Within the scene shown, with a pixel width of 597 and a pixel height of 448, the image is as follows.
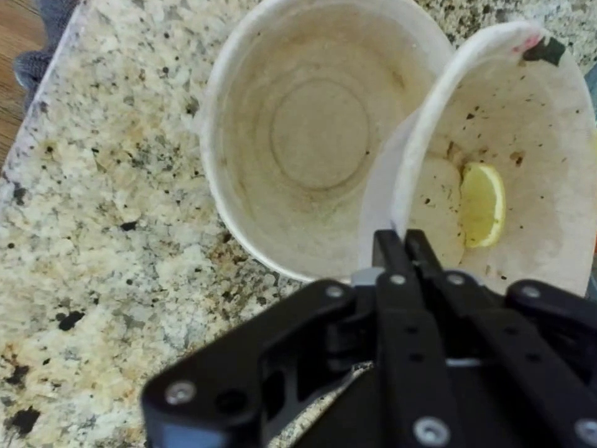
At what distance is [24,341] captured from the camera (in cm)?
32.2

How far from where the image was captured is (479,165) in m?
0.234

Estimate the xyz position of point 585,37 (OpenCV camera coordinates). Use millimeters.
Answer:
(288, -188, 446)

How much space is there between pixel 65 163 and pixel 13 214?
45 mm

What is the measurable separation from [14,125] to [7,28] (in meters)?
0.213

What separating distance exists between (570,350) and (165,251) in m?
0.287

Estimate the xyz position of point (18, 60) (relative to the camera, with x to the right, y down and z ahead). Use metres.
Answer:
(-0.240, -0.140, 0.404)

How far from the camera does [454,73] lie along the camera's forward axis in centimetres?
16.7

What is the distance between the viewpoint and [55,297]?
323mm

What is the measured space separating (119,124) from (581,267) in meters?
0.293

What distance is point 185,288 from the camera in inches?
13.98

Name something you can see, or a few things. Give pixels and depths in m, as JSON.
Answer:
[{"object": "lemon wedge", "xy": [484, 205], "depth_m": 0.233}]

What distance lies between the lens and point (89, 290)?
1.083ft

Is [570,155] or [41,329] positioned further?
[41,329]

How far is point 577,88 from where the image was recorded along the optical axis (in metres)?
0.207

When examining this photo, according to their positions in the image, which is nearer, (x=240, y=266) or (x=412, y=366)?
(x=412, y=366)

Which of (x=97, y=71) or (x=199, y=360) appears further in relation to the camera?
(x=97, y=71)

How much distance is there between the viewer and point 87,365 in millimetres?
341
